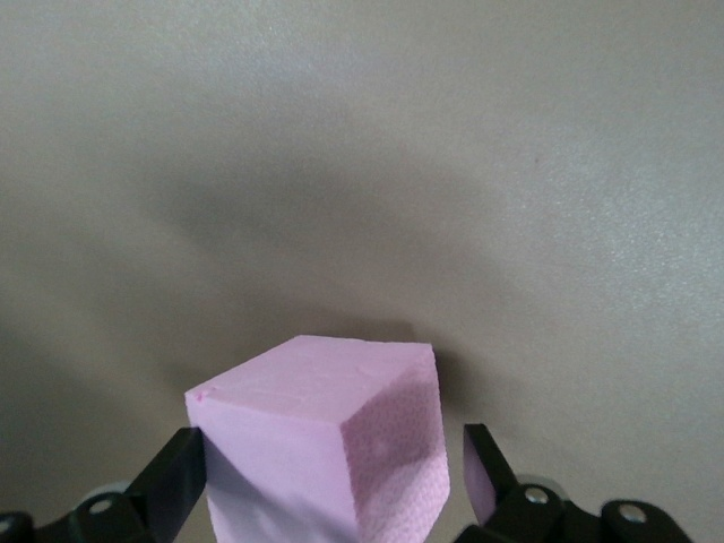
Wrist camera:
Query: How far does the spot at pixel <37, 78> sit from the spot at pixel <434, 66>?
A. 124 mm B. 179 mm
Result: B.
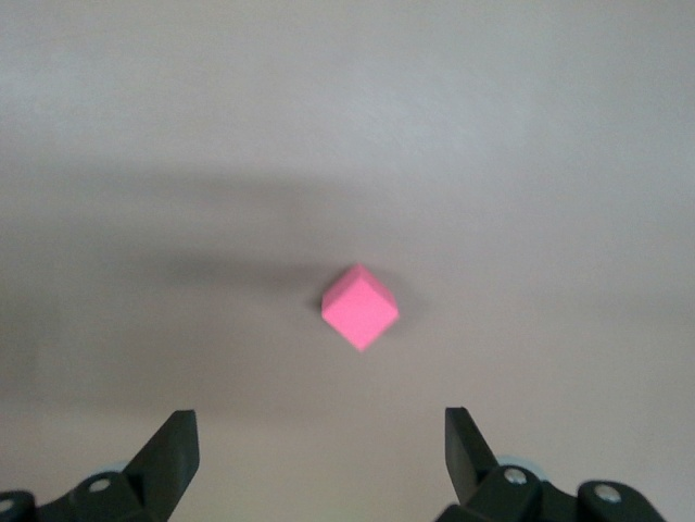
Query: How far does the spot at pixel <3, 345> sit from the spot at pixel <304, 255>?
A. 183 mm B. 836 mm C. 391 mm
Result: C.
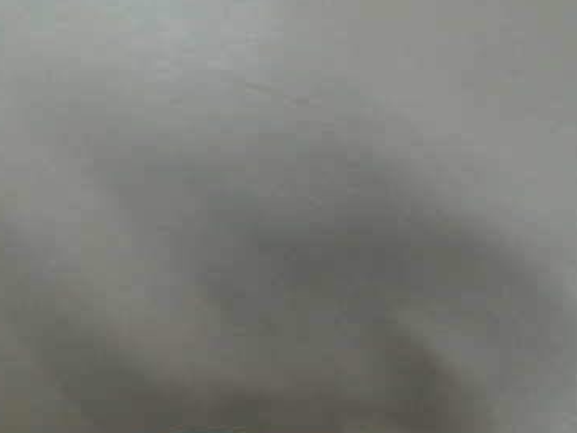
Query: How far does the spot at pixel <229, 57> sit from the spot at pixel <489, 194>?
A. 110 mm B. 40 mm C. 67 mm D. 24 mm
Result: A.
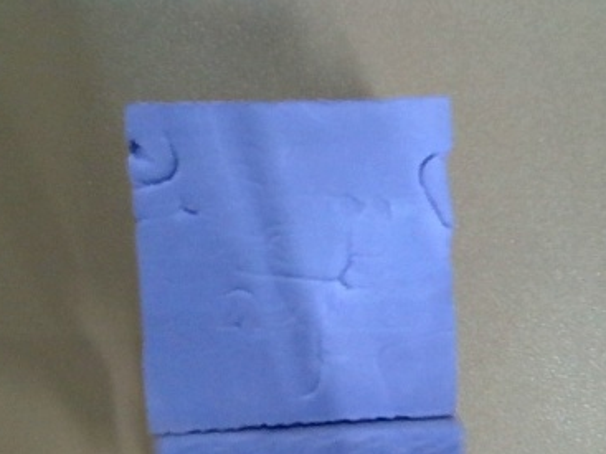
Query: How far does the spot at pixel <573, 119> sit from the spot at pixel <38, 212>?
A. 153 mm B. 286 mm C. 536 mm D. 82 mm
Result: A.
